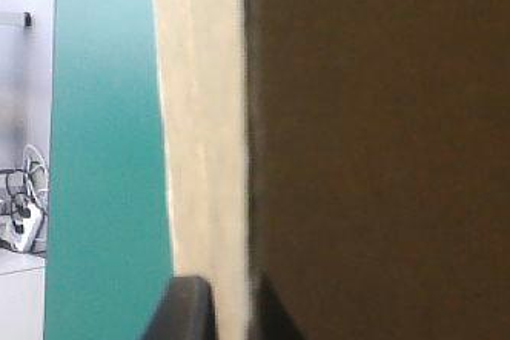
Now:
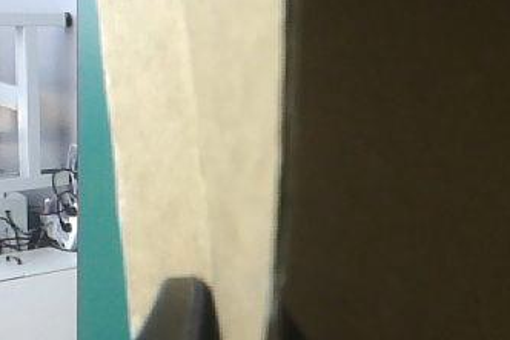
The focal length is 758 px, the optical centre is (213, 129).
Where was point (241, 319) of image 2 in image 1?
moved
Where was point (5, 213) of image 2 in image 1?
out of view
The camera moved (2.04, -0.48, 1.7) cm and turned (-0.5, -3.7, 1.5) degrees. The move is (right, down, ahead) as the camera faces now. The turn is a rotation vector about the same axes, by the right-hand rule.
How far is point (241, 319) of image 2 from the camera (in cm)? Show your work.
In image 1: it moved, so can't triangulate
Depth by eye: about 9.8 cm
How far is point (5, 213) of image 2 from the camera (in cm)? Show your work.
In image 1: out of view, so can't triangulate
Depth by eye: about 261.0 cm
